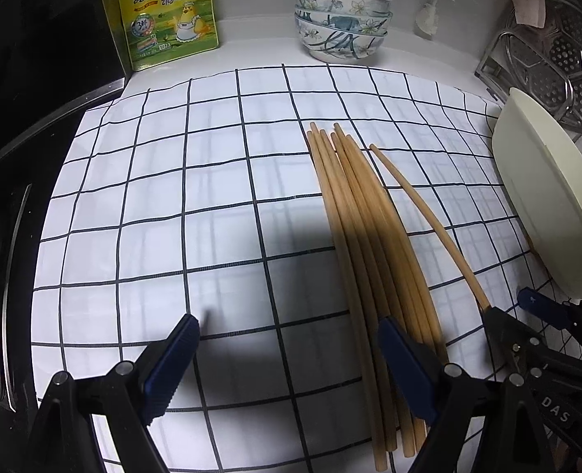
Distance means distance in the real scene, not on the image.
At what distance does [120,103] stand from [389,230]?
10.87 inches

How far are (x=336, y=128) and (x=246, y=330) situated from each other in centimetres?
16.8

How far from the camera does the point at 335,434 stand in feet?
0.336

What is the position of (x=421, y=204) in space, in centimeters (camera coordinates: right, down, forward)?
(9.9, -2.5, 17.1)

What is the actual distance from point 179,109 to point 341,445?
10.92 inches

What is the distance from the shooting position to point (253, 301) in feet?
0.434

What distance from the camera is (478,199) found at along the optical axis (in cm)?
18.4

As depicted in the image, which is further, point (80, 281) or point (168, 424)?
point (80, 281)

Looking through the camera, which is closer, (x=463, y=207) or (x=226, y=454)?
(x=226, y=454)

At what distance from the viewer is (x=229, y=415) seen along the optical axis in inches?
4.08

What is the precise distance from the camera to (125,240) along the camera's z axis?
0.139m

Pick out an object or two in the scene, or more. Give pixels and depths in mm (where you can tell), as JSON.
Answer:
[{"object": "yellow seasoning pouch", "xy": [165, 18]}, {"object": "metal steamer rack", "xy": [556, 56]}, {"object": "white tray", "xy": [553, 212]}, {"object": "white checked cloth", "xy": [191, 203], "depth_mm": 155}]

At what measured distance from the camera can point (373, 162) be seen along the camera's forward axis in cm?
18.4

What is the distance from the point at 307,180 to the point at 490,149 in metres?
0.253

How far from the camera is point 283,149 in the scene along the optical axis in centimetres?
18.2

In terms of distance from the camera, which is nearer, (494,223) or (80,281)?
(80,281)

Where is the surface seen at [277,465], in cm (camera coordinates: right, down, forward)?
(-0.7, 12.0, 9.2)

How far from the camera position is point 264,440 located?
9.9 centimetres
